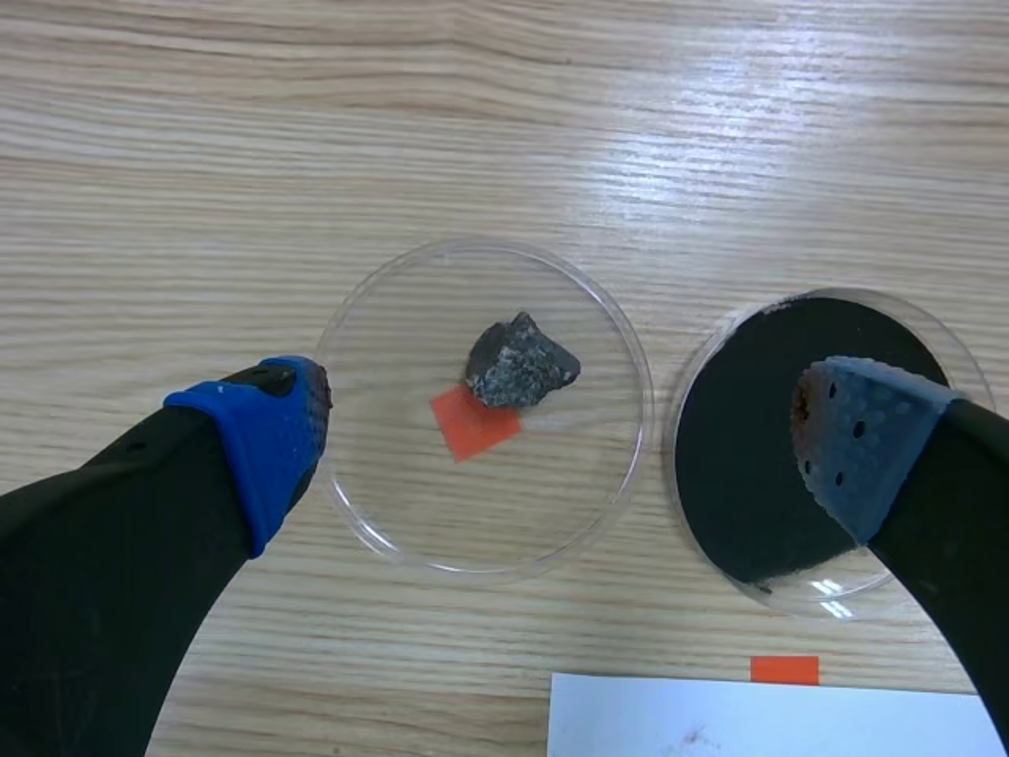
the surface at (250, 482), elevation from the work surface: 88mm.
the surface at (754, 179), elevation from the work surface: 0mm.
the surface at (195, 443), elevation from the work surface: 99mm.
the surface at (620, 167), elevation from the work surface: 0mm.
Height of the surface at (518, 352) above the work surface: 18mm.
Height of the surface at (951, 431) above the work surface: 103mm.
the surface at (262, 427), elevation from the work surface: 86mm.
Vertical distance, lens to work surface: 181mm.
